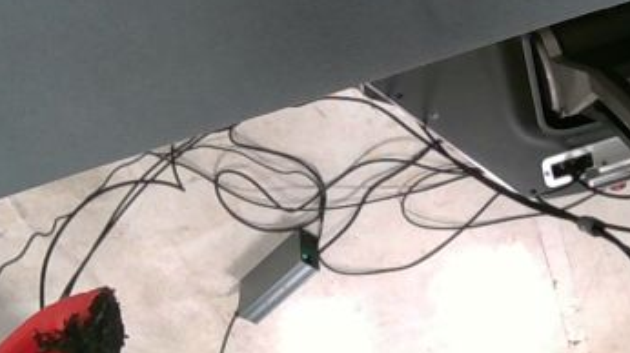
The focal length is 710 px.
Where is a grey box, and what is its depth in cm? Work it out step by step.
Pixel: (274, 281)
Opposite edges: (236, 314), (317, 238)
Apparent span = √((317 - 236)² + (314 - 238)²) = 111 px
Physical span ≈ 23.7 cm
Distance from the camera = focal length × physical span / apparent span = 710 × 23.7 / 111 = 151.6 cm
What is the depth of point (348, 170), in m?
1.363
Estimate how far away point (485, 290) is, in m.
1.599
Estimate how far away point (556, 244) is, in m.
1.536
